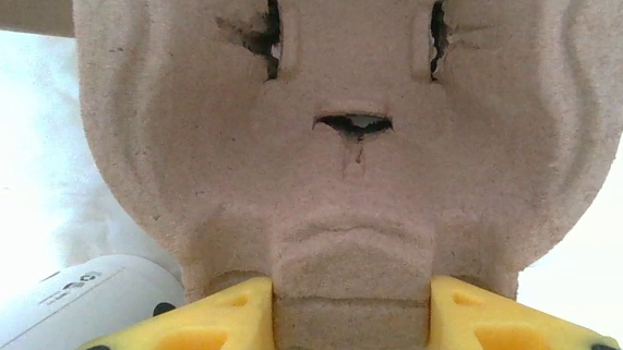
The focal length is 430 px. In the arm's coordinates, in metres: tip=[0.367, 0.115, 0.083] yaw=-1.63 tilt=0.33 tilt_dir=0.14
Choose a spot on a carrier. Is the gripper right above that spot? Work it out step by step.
Carrier: at (349, 89)
Going straight down, the gripper lands at: (352, 299)
Error right in the picture ≈ -0.001 m
Error up in the picture ≈ 0.045 m
Picture right, in the arm's axes = (cos(yaw), sin(yaw)) = (cos(-1.63), sin(-1.63)) = (-0.059, -0.998)
Picture up, in the arm's axes = (-sin(yaw), cos(yaw)) = (0.998, -0.059)
Move = error right × picture right + error up × picture up = -0.001 × (-0.059, -0.998) + 0.045 × (0.998, -0.059) = (0.045, -0.002) m
New position = tip + move = (0.367, 0.115) + (0.045, -0.002) = (0.412, 0.113) m
Length of the move = √(0.045² + (-0.002)²) = 0.045 m
Lined up (within 0.02 m)? 0.045 ≥ 0.02, so no
